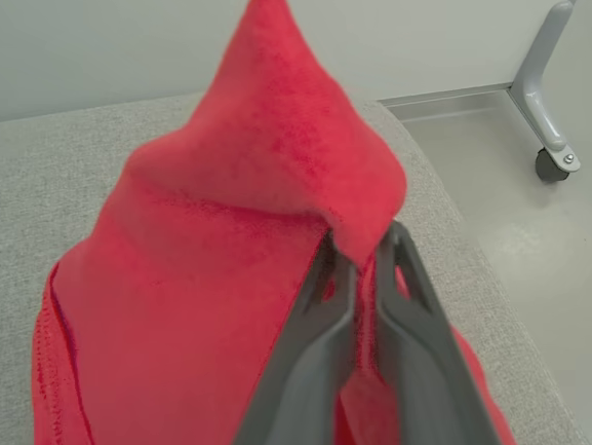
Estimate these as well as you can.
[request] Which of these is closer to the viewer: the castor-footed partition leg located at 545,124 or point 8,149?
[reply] point 8,149
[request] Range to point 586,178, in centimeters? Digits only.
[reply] 88.5
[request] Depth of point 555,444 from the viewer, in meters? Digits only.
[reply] 0.280
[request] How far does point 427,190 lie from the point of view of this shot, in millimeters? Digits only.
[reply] 388
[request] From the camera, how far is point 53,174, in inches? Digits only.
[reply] 13.5
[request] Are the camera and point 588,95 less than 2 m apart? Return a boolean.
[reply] True
